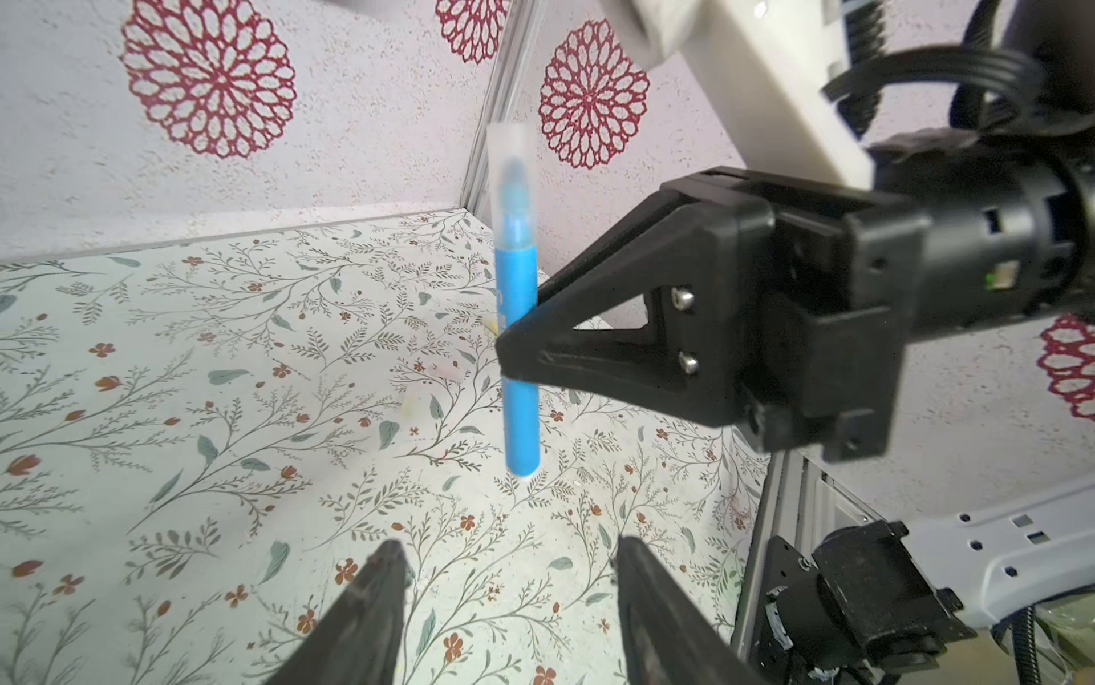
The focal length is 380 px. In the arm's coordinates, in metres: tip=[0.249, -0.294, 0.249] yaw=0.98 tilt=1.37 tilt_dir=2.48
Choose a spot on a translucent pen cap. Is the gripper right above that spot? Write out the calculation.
Translucent pen cap: pixel (519, 215)
Spot straight below the gripper: below the picture
Offset right in the picture ≈ -0.015 m
Offset up in the picture ≈ 0.081 m
Picture right, in the arm's axes = (cos(yaw), sin(yaw)) = (cos(0.98), sin(0.98)) = (0.557, 0.830)
Picture up, in the arm's axes = (-sin(yaw), cos(yaw)) = (-0.830, 0.557)
Move = offset right · picture right + offset up · picture up = -0.015 · (0.557, 0.830) + 0.081 · (-0.830, 0.557) = (-0.076, 0.033) m
New position = tip + move = (0.249, -0.294) + (-0.076, 0.033) = (0.173, -0.261) m
Length of the move = √((-0.076)² + 0.033²) = 0.083 m
Lined up (within 0.02 m)? 0.083 ≥ 0.02, so no
